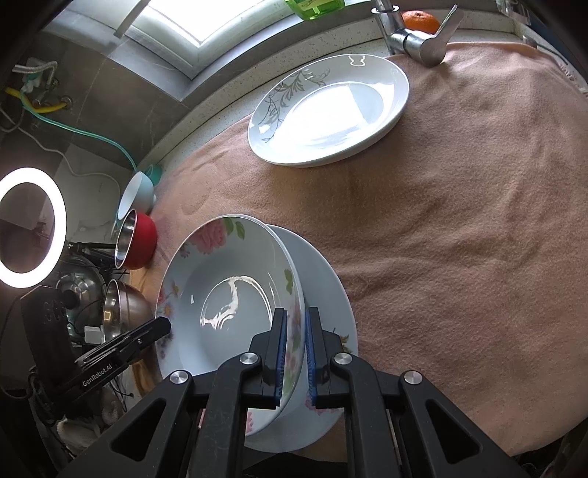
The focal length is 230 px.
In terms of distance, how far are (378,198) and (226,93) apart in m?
0.427

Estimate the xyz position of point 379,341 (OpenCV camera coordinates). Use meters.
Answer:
(0.059, 0.060, 0.143)

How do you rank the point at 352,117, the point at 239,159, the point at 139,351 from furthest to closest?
1. the point at 239,159
2. the point at 352,117
3. the point at 139,351

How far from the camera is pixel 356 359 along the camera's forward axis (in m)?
0.076

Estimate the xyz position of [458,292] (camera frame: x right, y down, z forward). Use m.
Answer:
(0.109, 0.025, 0.122)

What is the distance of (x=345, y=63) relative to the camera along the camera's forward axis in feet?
0.638

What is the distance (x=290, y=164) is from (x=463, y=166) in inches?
5.64

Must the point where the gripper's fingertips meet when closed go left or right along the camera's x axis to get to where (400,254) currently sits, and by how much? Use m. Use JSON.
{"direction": "right", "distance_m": 0.074}

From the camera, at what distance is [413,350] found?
0.129 m

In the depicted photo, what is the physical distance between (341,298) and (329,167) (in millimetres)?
122

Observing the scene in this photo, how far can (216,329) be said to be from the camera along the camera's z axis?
0.187m

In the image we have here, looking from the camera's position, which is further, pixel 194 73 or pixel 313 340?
pixel 194 73

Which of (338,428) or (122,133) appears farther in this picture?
(122,133)

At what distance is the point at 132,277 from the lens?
14.92 inches

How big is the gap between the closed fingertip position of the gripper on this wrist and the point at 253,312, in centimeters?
5.4

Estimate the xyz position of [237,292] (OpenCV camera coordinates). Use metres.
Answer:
(-0.048, 0.031, 0.182)

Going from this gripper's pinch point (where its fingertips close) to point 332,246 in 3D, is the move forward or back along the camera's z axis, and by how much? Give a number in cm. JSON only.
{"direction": "forward", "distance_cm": 4.8}

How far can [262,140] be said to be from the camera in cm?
22.7

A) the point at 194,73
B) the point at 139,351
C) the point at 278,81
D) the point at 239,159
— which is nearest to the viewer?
the point at 139,351

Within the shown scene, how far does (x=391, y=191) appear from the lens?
0.161 m

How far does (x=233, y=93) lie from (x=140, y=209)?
12.24 inches

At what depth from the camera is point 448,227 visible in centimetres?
13.4

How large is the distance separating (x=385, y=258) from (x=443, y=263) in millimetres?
44

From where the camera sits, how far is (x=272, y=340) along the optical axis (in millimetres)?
92

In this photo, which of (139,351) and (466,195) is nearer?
(466,195)

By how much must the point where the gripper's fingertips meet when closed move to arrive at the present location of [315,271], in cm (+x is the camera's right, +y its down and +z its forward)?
(1.1, -2.7, 0.4)

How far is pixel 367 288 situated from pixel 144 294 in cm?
37.2
